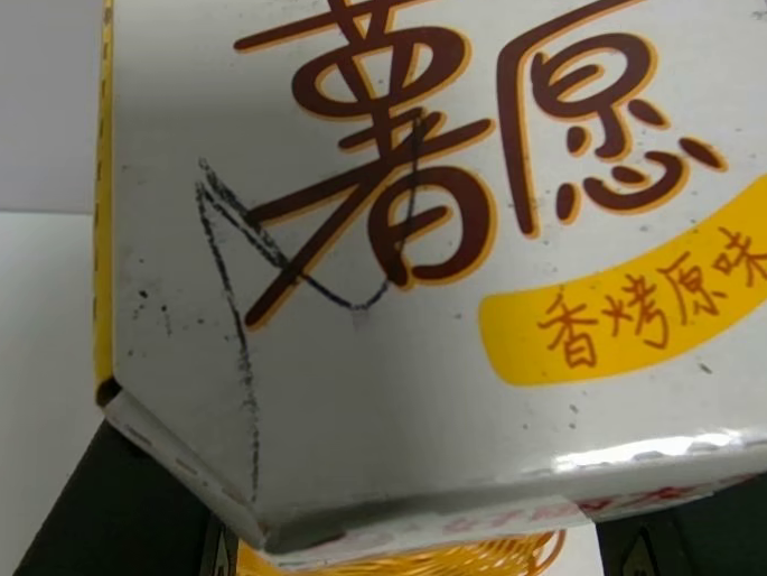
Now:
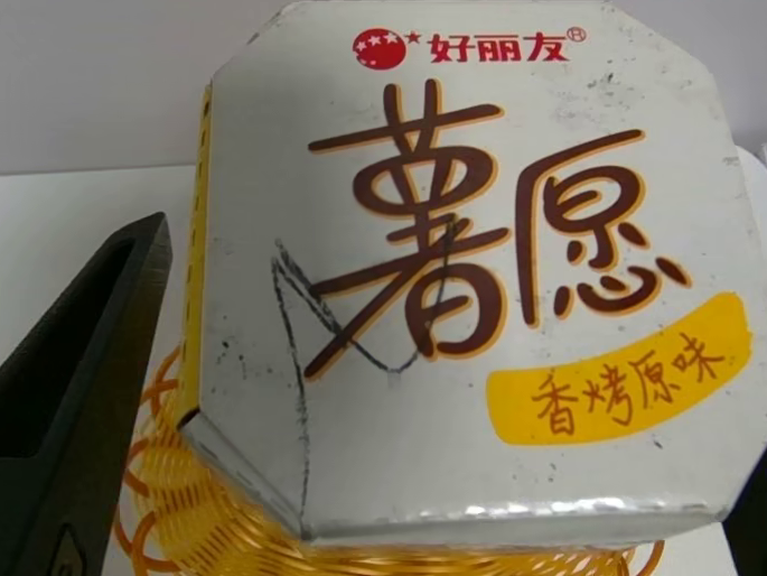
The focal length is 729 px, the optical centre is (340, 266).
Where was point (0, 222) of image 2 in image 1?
[35, 252]
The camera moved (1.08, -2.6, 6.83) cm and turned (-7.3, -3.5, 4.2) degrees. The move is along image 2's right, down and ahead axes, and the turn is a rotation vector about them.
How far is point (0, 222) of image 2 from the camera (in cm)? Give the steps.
Match in image 1: (35, 252)
Lens distortion: small
Corrected for the turn = (35, 252) rotated by (7.3, 3.5, -4.2) degrees = (80, 180)
Disparity in x = 80 - 0 = 80 px
Pixels from centre = 80 - 340 = -260 px
Depth = (focal length * move right - pixels from centre * move ahead) / disparity = (729 * 1.08 - (-260) * 6.83) / 80 = (787.32 - (-1775.8)) / 80 = 2563.12 / 80 = 32.0 cm
